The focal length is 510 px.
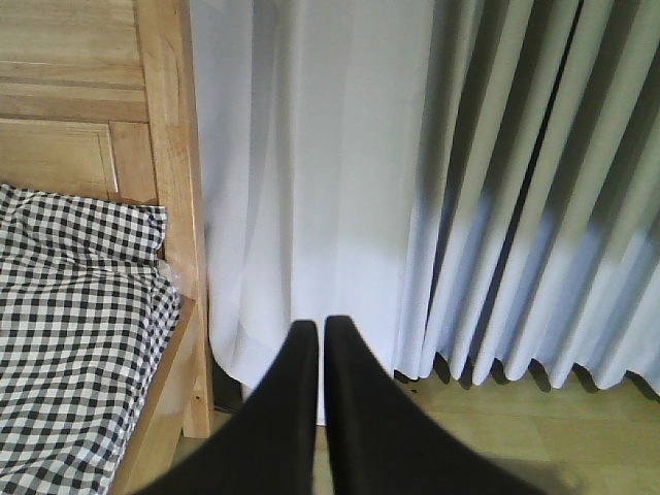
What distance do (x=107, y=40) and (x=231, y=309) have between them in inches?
21.63

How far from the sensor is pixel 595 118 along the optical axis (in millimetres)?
1030

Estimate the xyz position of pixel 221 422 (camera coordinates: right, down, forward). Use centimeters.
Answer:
(-23.4, 46.9, 122.7)

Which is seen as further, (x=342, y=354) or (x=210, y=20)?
(x=210, y=20)

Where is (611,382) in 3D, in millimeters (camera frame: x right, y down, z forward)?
(768, 410, 1358)

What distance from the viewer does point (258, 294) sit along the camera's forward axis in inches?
41.00

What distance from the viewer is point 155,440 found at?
757mm

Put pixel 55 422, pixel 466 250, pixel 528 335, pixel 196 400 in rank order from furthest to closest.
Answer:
pixel 528 335 → pixel 466 250 → pixel 196 400 → pixel 55 422

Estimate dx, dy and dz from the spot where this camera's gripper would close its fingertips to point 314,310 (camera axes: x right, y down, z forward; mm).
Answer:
(-11, 143, 922)

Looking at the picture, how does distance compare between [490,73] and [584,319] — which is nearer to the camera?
[490,73]

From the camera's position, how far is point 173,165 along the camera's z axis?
849 millimetres

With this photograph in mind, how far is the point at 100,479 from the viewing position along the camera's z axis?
560 millimetres

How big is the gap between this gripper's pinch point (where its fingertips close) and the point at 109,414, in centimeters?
58.3

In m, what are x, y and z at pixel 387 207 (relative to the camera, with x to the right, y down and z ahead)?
(0.131, -0.036, 0.985)

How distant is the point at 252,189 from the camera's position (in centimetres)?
100.1

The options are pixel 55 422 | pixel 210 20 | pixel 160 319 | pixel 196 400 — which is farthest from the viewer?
pixel 196 400

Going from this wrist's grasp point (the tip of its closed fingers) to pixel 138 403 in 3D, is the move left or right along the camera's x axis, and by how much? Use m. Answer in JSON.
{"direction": "left", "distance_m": 0.245}

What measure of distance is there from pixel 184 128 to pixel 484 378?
0.989 metres

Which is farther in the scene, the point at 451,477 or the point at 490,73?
the point at 490,73

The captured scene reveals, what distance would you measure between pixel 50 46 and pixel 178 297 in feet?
1.467

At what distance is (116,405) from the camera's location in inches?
24.62

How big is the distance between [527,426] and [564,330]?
0.843ft

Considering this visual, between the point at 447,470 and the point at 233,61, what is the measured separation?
0.925 meters

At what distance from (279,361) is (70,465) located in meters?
0.565

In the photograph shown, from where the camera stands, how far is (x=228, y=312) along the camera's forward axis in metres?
1.053

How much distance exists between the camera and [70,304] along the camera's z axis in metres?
0.721

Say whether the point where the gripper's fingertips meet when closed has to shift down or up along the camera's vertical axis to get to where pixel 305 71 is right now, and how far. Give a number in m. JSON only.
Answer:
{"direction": "up", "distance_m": 0.286}
